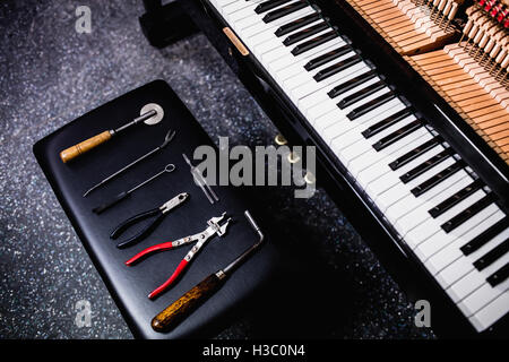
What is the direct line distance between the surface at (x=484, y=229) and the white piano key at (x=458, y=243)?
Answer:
Approx. 50 mm
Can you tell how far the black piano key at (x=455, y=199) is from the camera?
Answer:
Approx. 948 mm
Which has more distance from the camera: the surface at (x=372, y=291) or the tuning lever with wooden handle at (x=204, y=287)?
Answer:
The surface at (x=372, y=291)
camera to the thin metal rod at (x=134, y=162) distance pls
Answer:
Approx. 1134 mm
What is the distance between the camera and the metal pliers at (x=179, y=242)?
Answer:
Approx. 1061 mm
